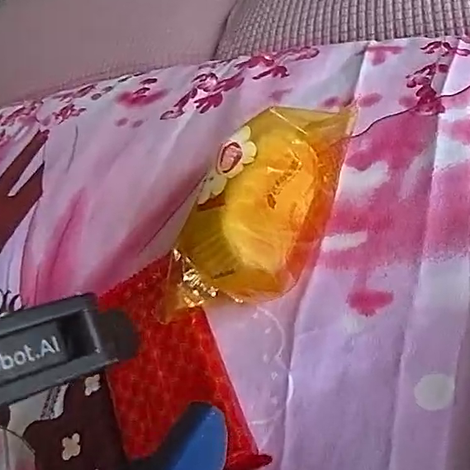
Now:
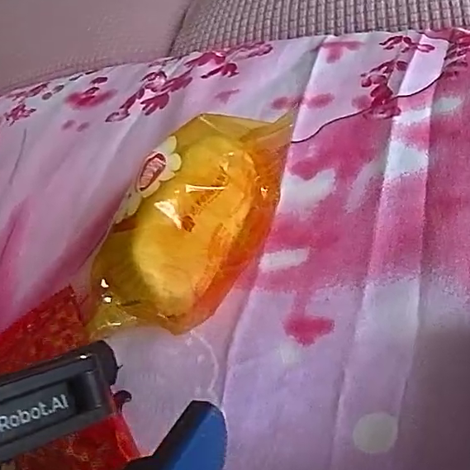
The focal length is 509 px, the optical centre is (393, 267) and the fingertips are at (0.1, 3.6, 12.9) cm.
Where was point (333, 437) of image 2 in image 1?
[395, 396]
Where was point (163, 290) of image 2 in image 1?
[250, 262]
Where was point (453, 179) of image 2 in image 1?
out of view
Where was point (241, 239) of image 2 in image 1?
[311, 219]
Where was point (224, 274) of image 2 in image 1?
[298, 250]
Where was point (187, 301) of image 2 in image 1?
[271, 273]
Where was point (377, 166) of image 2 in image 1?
[427, 157]
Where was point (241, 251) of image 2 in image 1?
[307, 232]
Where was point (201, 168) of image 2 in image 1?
[274, 155]
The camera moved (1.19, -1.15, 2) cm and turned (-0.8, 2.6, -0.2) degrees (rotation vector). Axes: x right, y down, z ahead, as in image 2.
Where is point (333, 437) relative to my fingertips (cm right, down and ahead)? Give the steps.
Same point in image 1: (395, 396)
Lens distortion: too large to triangulate
Estimated depth ~ 15.5 cm
Right of the camera ~ -1.9 cm
Down from the camera ~ 5.4 cm
From the fingertips = (right, down, depth) - fingertips = (-1.9, 5.4, 15.5) - (0.1, 3.6, 12.9) = (-2.0, 1.8, 2.6) cm
Between the fingers? no
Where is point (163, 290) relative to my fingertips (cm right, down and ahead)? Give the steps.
Same point in image 1: (250, 262)
Lens distortion: too large to triangulate
Estimated depth ~ 15.6 cm
Right of the camera ~ -7.6 cm
Down from the camera ~ 0.7 cm
From the fingertips = (right, down, depth) - fingertips = (-7.6, 0.7, 15.6) - (0.1, 3.6, 12.9) = (-7.7, -2.9, 2.7) cm
Between the fingers? no
